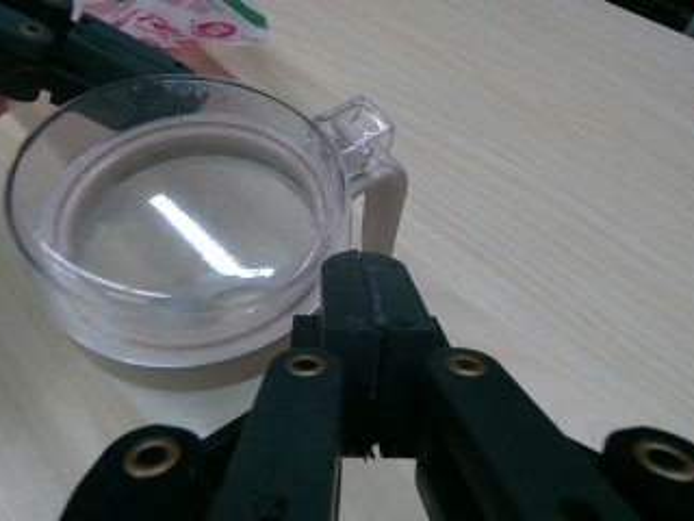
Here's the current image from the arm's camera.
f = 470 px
> Which is further off, the spot at pixel [580, 496] or the spot at pixel [621, 387]?
spot at pixel [621, 387]
> Tell me whether the spot at pixel [497, 259] is closer to the camera than the spot at pixel [528, 385].
no
> Estimate the camera's range to the spot at pixel [144, 120]. [centimeters] Number only.
11.7
> Estimate the real-world distance between the spot at pixel [580, 496] and the spot at pixel [144, 120]. [centimeters] Number only.
11.8
> Checking: how far is the spot at pixel [549, 181] from my camera right now? [centimeters] Number only.
27.3
> What's the depth of the spot at pixel [569, 150] in this frame? [centimeters] Number only.
29.0
> The spot at pixel [528, 385] and the spot at pixel [569, 150]: distance? [centimeters] Number only.
15.9
